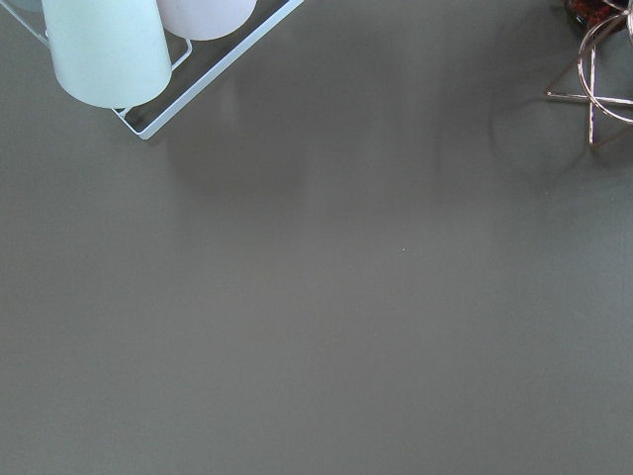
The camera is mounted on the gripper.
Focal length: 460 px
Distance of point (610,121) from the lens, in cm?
39.1
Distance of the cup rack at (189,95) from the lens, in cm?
39.4
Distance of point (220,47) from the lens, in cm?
39.9
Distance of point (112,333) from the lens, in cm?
37.5
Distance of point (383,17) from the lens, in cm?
40.4
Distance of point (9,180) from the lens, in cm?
39.2
